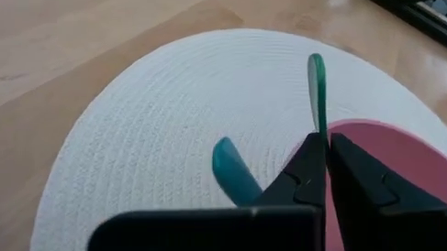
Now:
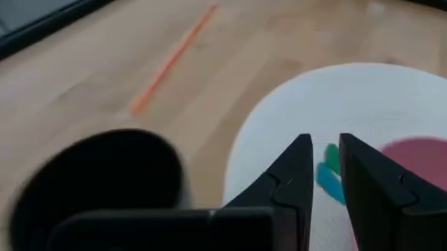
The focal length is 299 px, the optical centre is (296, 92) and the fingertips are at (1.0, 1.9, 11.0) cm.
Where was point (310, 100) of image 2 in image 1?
[246, 60]
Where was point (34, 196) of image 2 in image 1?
out of view
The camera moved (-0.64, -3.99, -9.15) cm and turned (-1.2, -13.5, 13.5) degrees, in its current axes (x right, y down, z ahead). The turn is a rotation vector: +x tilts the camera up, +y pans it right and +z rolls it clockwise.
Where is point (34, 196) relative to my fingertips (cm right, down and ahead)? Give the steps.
Match in image 1: out of view, so can't triangulate
Estimated depth ≈ 14.9 cm
Right of the camera ≈ -13.2 cm
Down from the camera ≈ 5.3 cm
From the fingertips = (right, down, depth) - fingertips = (-13.2, 5.3, 14.9) - (1.0, 1.9, 11.0) = (-14.2, 3.4, 3.9) cm
If I closed now, would that point be between the fingertips? no
